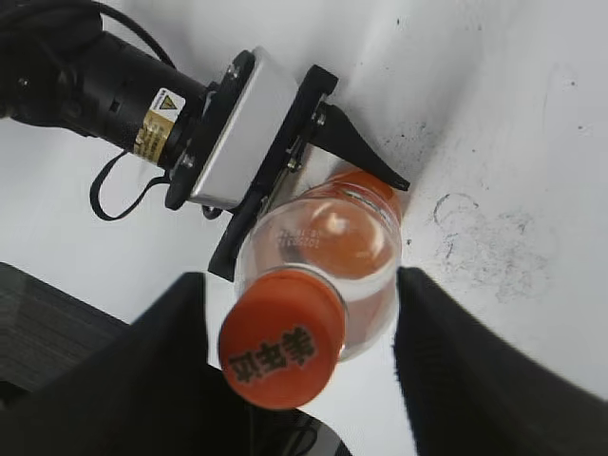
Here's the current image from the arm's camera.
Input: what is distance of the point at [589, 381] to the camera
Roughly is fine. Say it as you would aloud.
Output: thirty-three centimetres
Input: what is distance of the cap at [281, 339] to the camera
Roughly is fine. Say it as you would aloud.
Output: ten centimetres
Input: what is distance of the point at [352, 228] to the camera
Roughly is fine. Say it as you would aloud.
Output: fifteen centimetres
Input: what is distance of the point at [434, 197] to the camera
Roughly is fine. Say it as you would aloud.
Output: thirty-three centimetres
